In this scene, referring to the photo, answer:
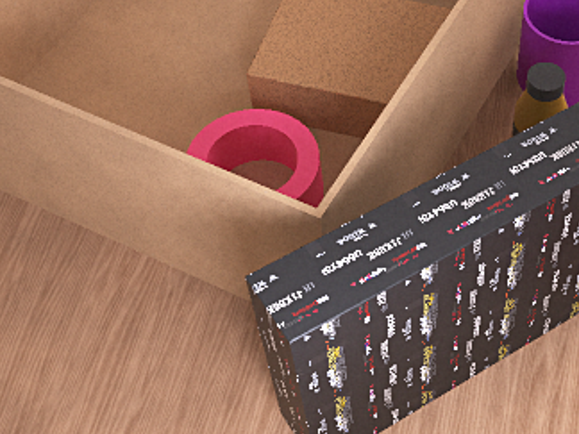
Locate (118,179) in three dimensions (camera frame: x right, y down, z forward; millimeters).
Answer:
(-127, -28, 843)

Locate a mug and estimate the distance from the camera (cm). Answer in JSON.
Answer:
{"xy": [570, 22], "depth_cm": 99.3}

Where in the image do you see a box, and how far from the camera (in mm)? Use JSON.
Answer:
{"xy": [445, 277], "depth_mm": 683}

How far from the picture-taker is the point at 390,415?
798mm

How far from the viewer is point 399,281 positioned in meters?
0.655

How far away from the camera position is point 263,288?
26.08 inches

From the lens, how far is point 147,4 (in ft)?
3.604

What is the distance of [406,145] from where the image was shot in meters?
0.832

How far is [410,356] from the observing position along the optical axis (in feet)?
2.430

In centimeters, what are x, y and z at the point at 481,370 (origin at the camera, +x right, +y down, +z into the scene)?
(15.0, 12.1, 83.0)

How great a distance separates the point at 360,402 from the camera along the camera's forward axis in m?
0.753

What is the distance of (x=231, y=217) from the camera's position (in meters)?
0.792
